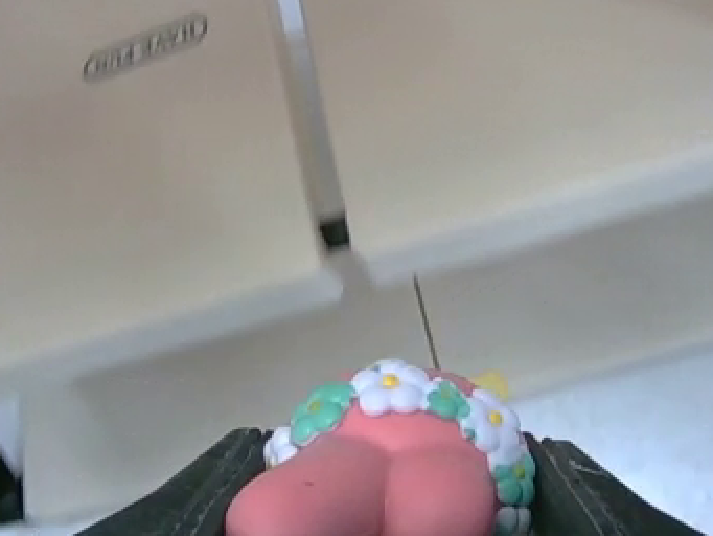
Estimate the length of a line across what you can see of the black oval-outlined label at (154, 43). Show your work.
True size ≈ 4.2 cm
Edge pixels: (83, 72), (208, 23)
Size in the image = √((208 - 83)² + (72 - 23)²) = 134 px
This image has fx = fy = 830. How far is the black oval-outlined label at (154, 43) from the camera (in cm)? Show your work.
Depth = focal length × true size / size in the image = 830 × 4.2 / 134 = 26.0 cm
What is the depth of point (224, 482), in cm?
10.6
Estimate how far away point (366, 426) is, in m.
0.121
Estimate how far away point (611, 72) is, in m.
0.213
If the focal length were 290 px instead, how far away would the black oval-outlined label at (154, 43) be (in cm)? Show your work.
Depth = focal length × true size / size in the image = 290 × 4.2 / 134 = 9.1 cm
